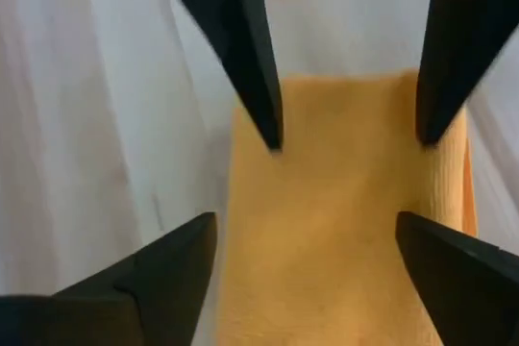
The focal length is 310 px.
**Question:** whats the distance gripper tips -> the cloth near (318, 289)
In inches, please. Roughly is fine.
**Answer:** roughly 1 in

